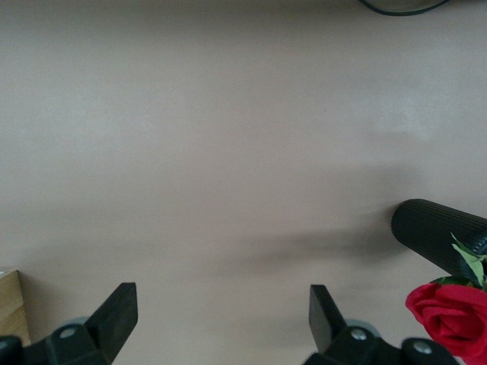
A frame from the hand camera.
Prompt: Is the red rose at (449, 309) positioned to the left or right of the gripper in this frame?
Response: right

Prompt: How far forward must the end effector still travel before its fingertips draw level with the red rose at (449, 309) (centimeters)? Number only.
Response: 5.6

